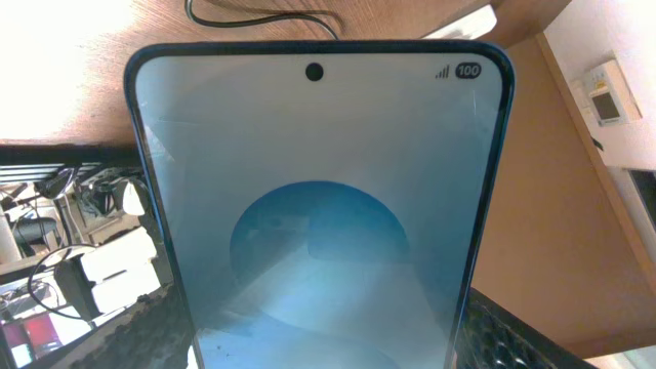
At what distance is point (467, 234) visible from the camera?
0.076 m

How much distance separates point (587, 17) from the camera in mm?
633

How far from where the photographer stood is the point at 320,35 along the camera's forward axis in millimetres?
380

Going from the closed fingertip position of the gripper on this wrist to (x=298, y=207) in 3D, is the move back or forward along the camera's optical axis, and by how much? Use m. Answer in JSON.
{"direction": "back", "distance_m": 0.021}

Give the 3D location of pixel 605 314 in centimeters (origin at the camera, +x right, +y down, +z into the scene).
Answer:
(69.7, 32.5, 82.9)

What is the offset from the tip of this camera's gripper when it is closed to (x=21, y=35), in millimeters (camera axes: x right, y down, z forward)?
(-200, -132, 121)

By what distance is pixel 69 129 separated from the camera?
0.360 meters

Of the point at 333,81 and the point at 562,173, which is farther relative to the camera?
the point at 562,173

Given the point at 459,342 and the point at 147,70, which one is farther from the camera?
the point at 459,342

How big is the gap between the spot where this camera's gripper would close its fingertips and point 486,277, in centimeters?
93.4

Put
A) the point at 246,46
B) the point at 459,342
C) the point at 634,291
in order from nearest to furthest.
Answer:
the point at 246,46 < the point at 459,342 < the point at 634,291

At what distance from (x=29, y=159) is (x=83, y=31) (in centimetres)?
22.0

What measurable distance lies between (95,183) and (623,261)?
44.62 inches

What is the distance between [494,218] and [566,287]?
9.65 inches

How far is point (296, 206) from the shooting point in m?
0.074

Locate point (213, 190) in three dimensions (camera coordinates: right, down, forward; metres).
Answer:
(-0.025, 0.001, 0.073)

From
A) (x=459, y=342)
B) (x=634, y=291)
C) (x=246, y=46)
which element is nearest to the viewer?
(x=246, y=46)

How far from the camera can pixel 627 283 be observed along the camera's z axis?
32.05 inches

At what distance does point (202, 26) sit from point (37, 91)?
0.149 metres

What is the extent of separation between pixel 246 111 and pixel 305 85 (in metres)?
0.013

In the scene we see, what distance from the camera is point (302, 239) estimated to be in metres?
0.077

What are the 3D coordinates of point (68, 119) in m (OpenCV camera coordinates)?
(-0.267, -0.068, 0.338)

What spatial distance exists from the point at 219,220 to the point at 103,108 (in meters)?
0.353

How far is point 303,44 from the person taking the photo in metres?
0.060

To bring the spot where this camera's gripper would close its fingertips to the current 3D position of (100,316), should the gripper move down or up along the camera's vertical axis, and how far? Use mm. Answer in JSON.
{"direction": "down", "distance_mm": 190}

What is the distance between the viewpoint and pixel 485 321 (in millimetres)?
78

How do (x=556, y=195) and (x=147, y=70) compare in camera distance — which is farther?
(x=556, y=195)
